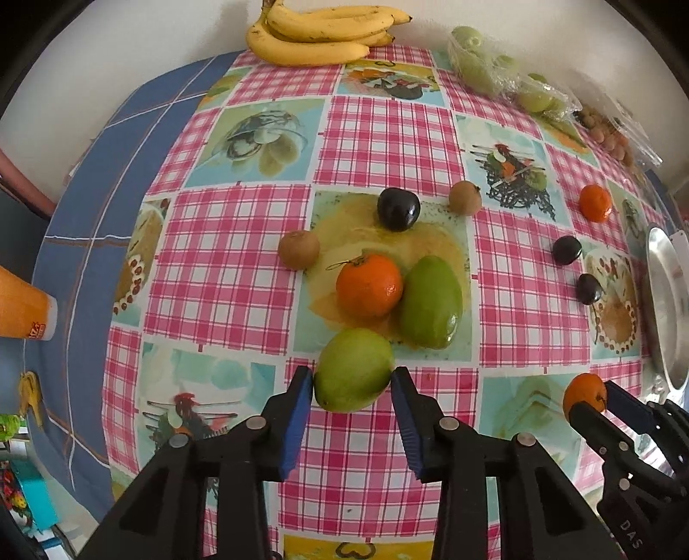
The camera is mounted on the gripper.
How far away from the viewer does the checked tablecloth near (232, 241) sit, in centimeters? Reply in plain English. The checked tablecloth near (232, 241) appears at a camera distance of 17.4 centimeters.
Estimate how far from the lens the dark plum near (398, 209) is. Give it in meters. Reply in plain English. The dark plum near (398, 209) is at a depth of 0.157 meters.
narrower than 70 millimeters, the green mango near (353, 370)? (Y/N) Y
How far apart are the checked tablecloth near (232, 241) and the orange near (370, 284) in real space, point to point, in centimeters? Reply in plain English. Going straight from the checked tablecloth near (232, 241) to the orange near (370, 284) covers 10.9 centimeters.
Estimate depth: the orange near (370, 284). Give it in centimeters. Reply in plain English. The z-distance from the camera to the orange near (370, 284) is 13.3 centimeters.
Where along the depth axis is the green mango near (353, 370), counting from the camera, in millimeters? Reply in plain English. The z-distance from the camera to the green mango near (353, 370) is 108 millimeters.
